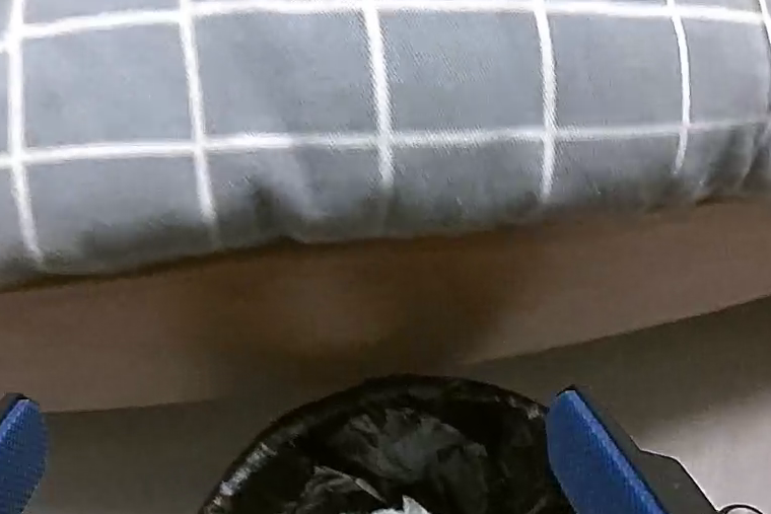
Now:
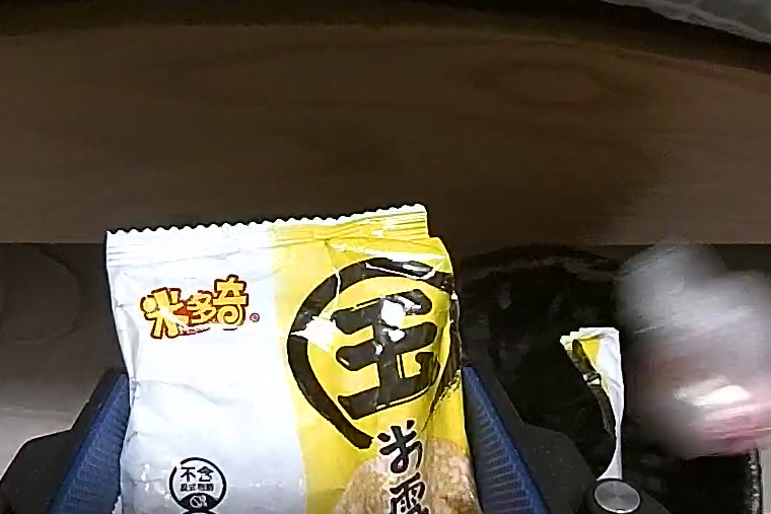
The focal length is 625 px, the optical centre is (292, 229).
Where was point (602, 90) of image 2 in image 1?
[358, 280]
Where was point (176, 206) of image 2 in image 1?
[52, 391]
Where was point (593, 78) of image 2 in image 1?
[343, 275]
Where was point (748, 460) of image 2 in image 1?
out of view
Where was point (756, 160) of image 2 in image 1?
[578, 284]
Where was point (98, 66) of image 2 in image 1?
out of view
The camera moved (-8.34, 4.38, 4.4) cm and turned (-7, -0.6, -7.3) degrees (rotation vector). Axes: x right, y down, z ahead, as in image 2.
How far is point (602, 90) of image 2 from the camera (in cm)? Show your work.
Match in image 1: (358, 280)
Lens distortion: too large to triangulate
Estimated depth ≈ 20.1 cm
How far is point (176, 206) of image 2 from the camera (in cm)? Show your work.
Match in image 1: (52, 391)
Lens distortion: too large to triangulate
Estimated depth ≈ 28.4 cm
